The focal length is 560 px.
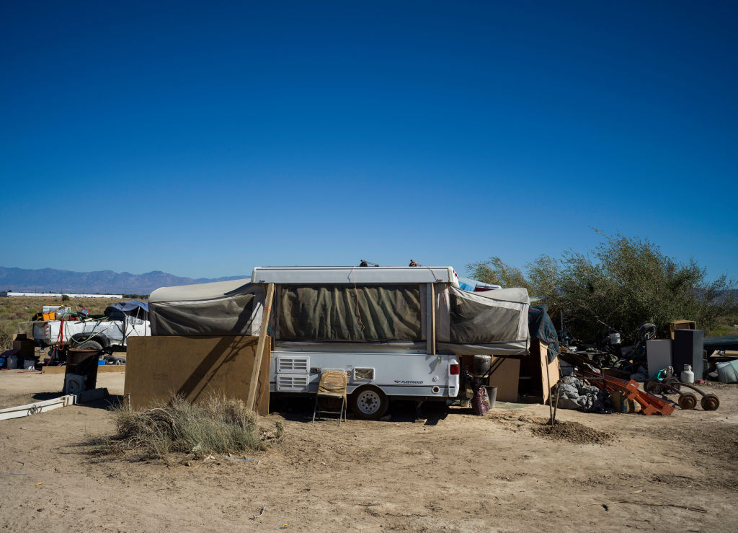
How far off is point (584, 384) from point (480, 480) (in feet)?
20.9

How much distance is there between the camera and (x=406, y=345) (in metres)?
9.52

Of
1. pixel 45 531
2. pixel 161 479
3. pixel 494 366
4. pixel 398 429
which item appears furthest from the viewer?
pixel 494 366

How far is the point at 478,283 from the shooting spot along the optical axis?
13.3 metres

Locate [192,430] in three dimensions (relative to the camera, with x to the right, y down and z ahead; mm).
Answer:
(-2133, 1972, 6801)

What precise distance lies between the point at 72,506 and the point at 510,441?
18.7 ft

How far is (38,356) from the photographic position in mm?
18844

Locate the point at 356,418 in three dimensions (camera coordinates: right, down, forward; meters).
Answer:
(-0.22, 2.61, 9.67)

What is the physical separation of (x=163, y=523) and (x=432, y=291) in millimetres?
5769

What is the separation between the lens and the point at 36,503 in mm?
5125

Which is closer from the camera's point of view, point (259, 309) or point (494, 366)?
point (259, 309)

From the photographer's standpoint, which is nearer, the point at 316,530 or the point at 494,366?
the point at 316,530

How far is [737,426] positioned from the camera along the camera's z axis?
31.1 ft

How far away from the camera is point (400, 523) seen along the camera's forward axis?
4910 millimetres

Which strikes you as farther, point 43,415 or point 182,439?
point 43,415

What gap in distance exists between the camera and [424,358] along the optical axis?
9383 mm

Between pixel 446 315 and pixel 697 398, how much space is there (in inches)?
274

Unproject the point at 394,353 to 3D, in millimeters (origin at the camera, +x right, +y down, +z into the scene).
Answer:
(431, 1471, 9516)

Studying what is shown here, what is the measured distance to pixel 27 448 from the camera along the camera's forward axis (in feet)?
23.5

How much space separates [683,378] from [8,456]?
14.0 meters

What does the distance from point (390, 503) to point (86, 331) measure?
15.4 m

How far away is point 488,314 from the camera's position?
30.9 feet

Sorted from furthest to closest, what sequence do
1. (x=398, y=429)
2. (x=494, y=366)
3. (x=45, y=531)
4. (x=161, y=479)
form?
(x=494, y=366) > (x=398, y=429) > (x=161, y=479) > (x=45, y=531)
